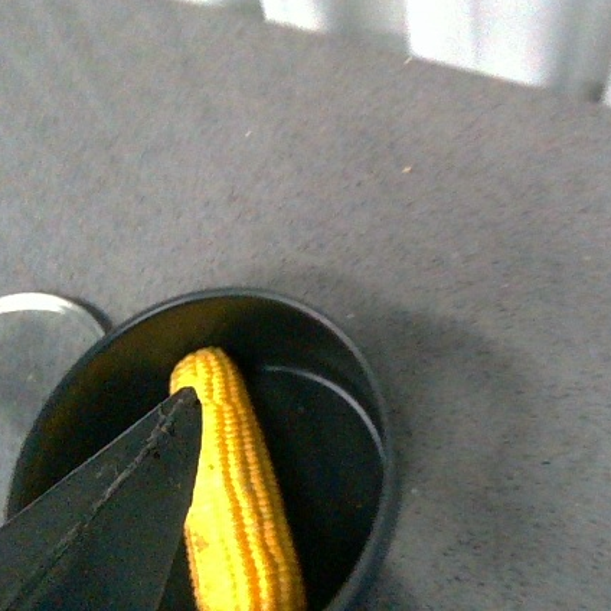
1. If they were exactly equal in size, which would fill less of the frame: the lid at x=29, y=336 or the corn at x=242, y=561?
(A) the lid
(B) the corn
(A) the lid
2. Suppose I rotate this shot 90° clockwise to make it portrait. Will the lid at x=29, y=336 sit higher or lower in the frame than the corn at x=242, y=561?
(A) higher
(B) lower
(A) higher
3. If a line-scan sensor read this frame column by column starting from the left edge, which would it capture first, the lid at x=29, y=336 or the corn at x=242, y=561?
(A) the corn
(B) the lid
(B) the lid
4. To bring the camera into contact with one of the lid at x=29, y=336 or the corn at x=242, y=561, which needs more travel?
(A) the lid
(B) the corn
(A) the lid
